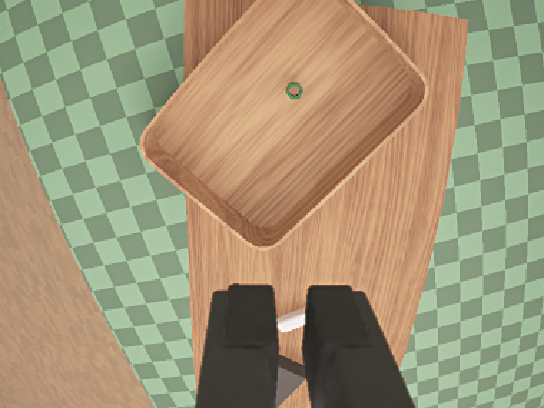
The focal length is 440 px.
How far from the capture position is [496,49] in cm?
33.1

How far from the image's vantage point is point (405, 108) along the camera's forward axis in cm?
33.2

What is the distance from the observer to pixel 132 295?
433mm

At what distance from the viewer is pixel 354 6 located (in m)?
0.286

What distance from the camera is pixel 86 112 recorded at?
14.11 inches

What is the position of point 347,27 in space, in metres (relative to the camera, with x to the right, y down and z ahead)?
(0.061, -0.140, 0.327)

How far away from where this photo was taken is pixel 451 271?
1.367 ft

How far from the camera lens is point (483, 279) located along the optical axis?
42.1 cm

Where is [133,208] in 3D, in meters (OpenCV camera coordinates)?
(-0.129, 0.004, 0.394)

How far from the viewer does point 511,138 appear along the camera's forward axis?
362mm

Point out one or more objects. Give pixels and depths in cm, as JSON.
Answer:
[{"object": "tray", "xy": [272, 135], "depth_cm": 36.3}, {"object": "plug", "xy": [291, 319], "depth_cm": 42.4}, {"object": "nut", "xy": [294, 96], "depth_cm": 34.3}]
